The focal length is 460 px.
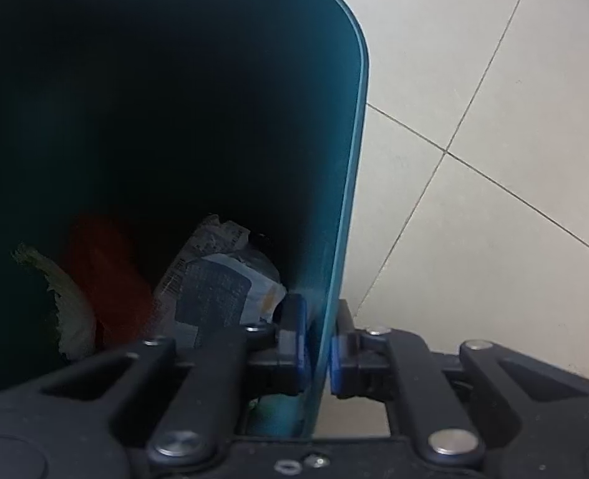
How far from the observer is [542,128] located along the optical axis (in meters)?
0.511

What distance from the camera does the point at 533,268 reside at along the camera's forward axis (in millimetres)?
449

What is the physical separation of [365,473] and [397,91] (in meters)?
0.508

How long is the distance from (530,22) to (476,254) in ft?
1.323

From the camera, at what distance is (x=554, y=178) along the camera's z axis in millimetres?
488

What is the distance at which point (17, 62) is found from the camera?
20.0 cm

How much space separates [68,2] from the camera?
0.180m

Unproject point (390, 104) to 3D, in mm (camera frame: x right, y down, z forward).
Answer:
(108, -152, 501)

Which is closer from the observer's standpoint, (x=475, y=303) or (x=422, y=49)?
(x=475, y=303)

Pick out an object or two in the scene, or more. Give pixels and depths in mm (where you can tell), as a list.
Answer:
- red scrap (104, 268): 354 mm
- crumpled printed packet (216, 281): 330 mm
- bin (79, 118)
- pale leaf-like scrap (60, 300)

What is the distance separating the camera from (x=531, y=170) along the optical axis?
48.9cm

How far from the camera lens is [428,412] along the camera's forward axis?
66mm

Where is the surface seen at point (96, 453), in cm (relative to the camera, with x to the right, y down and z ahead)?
(-2.8, 3.0, 5.5)

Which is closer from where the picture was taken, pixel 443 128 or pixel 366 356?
pixel 366 356

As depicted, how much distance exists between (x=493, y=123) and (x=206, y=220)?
14.21 inches

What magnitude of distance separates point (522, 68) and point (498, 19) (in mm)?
94

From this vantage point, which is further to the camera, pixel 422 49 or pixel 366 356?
pixel 422 49

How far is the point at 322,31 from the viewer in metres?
0.154
